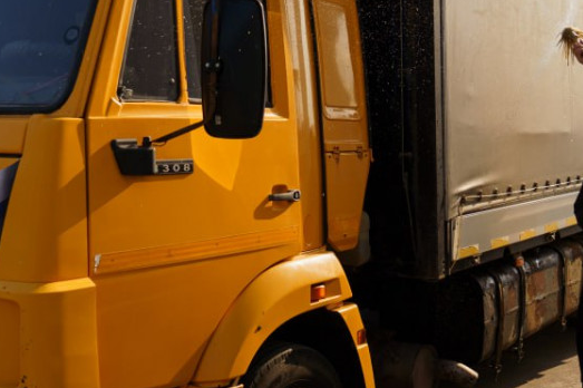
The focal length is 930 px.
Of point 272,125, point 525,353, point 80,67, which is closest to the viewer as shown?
point 80,67

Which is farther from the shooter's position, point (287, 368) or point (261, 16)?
point (287, 368)

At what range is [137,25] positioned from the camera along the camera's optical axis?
2899 millimetres

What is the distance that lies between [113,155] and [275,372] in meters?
1.06

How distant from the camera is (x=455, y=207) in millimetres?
4204

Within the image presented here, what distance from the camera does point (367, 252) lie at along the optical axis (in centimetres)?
411

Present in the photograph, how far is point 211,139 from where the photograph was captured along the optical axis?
10.1 feet

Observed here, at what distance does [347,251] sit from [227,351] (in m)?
1.01

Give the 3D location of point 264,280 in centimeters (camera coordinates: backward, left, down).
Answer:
(-328, 9, 30)

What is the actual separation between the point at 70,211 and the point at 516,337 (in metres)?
3.25

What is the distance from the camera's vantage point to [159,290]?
2.92 meters

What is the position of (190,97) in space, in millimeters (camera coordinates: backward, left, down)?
(-3052, 332, -319)

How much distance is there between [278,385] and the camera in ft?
11.0

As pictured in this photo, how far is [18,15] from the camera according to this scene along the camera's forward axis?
293 centimetres

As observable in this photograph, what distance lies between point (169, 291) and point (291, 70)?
3.37 ft

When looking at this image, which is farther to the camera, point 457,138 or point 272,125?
point 457,138

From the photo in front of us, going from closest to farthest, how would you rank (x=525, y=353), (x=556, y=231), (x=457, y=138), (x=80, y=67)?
1. (x=80, y=67)
2. (x=457, y=138)
3. (x=556, y=231)
4. (x=525, y=353)

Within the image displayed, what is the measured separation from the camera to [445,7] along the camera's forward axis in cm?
409

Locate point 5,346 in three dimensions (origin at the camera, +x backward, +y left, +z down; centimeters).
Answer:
(-258, 77, 41)

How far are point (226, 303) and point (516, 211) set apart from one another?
2314 millimetres

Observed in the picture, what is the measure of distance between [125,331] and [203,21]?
97 cm

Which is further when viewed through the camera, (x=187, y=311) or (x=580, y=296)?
(x=580, y=296)

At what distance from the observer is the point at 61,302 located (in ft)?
8.37
